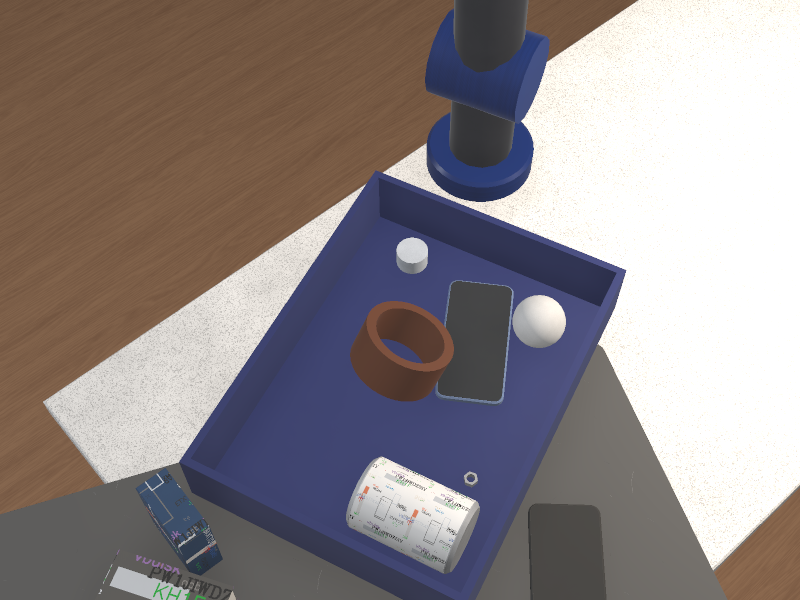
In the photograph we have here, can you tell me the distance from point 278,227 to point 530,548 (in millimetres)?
1510

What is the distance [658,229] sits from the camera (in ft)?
4.144

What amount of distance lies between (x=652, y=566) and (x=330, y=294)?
1.473ft

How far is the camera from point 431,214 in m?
1.217

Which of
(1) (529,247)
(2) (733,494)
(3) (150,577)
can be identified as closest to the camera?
(3) (150,577)

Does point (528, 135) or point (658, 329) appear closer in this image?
point (658, 329)

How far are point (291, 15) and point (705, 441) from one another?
2010mm

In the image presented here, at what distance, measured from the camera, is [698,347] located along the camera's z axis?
117.7 centimetres

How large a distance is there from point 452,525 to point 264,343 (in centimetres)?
26.8

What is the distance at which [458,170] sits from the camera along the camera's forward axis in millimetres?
1267

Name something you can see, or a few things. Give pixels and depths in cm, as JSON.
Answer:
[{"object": "box", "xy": [180, 522], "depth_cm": 97.4}]

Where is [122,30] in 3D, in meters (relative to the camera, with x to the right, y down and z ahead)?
(-0.717, -0.696, 2.788)

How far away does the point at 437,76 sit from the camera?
3.805ft

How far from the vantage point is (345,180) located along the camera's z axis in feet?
8.260

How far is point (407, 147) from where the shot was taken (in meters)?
2.572

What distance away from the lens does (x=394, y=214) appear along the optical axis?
1252mm

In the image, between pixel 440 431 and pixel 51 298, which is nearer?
pixel 440 431

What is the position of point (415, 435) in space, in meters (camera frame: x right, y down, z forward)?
(0.016, 0.140, 1.117)
